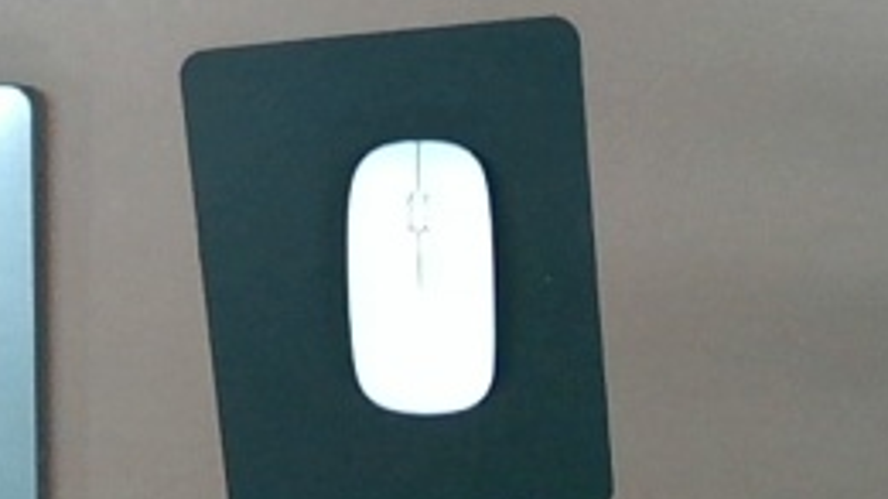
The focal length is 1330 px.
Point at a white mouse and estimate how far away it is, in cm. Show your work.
Position in the image: (418, 206)
Edges: (421, 141), (421, 411)
Span in pixels = 411 - 141 = 270 px
Real span ≈ 11.0 cm
Distance = focal length · real span / span in pixels = 1330 · 11.0 / 270 = 54.2 cm
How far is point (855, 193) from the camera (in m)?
0.529
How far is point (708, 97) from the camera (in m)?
0.531
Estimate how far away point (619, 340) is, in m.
0.548
